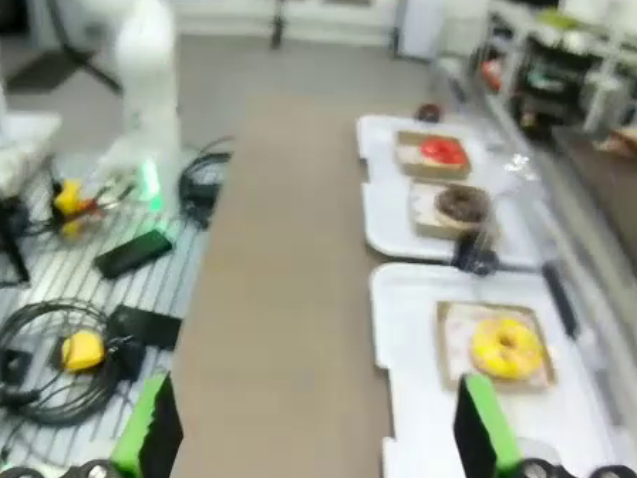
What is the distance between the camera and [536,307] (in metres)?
0.69

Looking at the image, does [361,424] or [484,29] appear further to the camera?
[484,29]

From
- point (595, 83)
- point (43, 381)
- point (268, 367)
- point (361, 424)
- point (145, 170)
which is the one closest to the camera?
point (361, 424)

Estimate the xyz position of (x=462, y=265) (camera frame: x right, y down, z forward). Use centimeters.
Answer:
(20.6, 3.7, 71.5)

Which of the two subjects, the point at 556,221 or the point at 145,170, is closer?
the point at 556,221

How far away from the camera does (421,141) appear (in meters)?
1.04

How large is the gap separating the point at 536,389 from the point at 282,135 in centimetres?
70.0

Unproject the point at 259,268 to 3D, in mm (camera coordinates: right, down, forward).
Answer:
(-84, 41, 728)

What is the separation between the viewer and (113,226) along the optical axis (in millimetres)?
995

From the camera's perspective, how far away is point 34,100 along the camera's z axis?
3.04 m

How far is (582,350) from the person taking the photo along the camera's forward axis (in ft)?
1.30

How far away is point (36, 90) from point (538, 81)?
3367 millimetres

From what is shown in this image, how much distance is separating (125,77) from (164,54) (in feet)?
0.28

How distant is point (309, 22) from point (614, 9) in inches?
96.67

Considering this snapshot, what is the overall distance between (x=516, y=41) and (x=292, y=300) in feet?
9.66

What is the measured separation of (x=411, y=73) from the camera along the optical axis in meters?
3.75

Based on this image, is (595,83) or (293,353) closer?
(293,353)

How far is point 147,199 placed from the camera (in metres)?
1.04

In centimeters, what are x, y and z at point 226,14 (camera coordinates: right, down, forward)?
(-76.4, -191.1, 406.1)

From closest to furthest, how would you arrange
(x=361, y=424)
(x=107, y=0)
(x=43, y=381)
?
(x=361, y=424) → (x=43, y=381) → (x=107, y=0)

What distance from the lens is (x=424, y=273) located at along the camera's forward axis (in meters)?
0.71

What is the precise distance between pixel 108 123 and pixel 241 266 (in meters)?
2.48

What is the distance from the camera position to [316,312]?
671 millimetres
